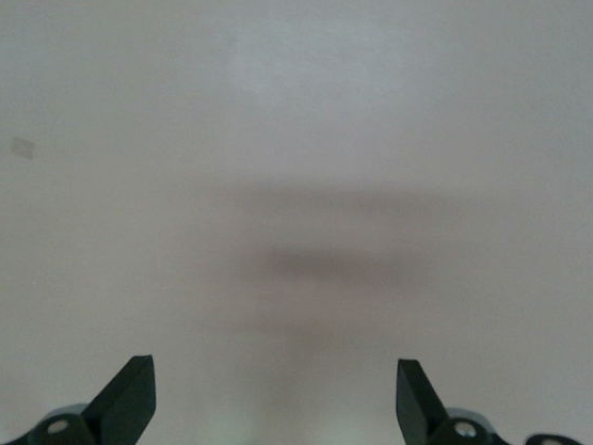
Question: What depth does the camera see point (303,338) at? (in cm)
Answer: It's about 59.5 centimeters away.

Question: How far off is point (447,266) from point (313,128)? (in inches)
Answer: Looks like 10.1 inches.

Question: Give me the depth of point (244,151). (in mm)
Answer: Looks like 533 millimeters.

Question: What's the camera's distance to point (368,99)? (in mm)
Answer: Approximately 507 millimeters.

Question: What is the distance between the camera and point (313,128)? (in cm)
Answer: Point (313,128) sits about 52.0 centimeters away.

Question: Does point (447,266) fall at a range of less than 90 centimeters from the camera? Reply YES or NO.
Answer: YES

